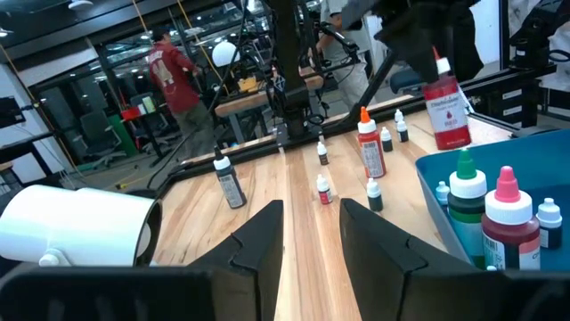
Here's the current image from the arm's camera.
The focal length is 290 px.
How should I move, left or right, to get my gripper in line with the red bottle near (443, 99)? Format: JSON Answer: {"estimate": "right"}
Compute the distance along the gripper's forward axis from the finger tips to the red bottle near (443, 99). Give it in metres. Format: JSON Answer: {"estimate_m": 0.217}
